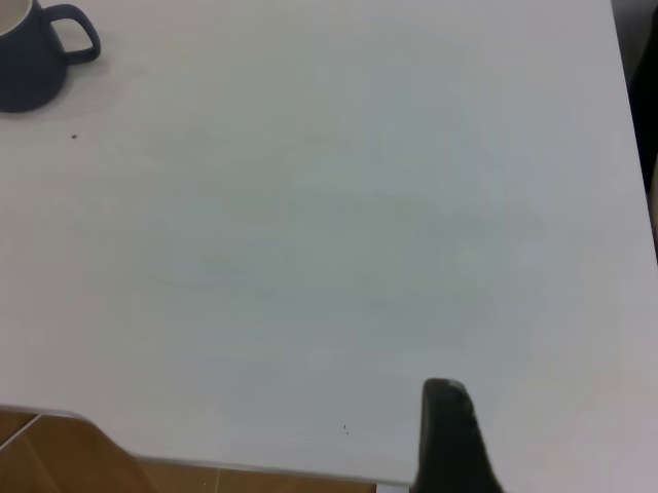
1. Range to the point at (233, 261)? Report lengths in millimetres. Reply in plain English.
The point at (233, 261) has a depth from the camera of 528 mm.
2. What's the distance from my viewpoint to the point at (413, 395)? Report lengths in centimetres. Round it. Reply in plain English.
The range from the camera to the point at (413, 395) is 48 cm.
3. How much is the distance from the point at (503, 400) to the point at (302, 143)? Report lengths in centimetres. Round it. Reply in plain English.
From the point at (503, 400) to the point at (302, 143) it is 29 cm.
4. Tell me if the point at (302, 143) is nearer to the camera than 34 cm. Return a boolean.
False
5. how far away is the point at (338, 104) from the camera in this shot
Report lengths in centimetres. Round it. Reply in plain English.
The point at (338, 104) has a depth from the camera of 61 cm.
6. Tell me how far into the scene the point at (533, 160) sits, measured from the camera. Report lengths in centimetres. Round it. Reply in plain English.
Seen from the camera, the point at (533, 160) lies at a depth of 58 cm.
